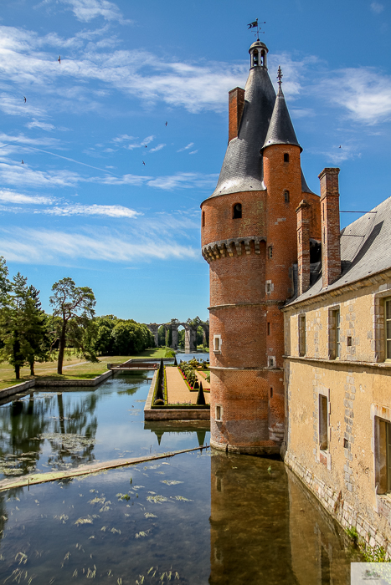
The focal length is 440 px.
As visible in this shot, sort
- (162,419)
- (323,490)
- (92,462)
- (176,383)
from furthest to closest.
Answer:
(176,383), (162,419), (92,462), (323,490)

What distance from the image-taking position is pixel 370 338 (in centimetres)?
1069

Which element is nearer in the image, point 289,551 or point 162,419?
point 289,551

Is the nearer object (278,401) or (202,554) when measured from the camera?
(202,554)

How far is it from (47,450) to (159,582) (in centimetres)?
1330

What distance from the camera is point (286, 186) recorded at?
20891 mm

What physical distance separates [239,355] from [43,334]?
3579 centimetres

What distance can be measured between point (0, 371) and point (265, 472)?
146 feet

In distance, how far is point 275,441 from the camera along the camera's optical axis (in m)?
19.9

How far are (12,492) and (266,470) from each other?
9.66 meters

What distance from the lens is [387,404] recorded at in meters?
9.71

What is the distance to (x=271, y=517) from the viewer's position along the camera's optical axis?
44.2 feet

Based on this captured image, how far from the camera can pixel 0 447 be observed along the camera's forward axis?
2220 cm

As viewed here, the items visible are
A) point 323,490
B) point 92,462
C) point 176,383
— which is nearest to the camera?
point 323,490

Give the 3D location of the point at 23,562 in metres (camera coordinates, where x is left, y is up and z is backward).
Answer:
(4.30, -6.75, -10.89)

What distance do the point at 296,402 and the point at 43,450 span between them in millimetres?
12813

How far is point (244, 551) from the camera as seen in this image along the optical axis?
37.6ft

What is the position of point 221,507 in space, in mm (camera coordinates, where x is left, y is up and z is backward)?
(-853, -7085, -14367)

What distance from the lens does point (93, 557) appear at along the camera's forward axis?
1114 centimetres

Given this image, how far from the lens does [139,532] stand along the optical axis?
491 inches

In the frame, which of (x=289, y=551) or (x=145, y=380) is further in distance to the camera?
(x=145, y=380)

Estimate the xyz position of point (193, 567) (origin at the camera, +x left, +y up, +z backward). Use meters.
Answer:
(0.04, -6.80, -10.78)

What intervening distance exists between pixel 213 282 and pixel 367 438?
12.8 metres
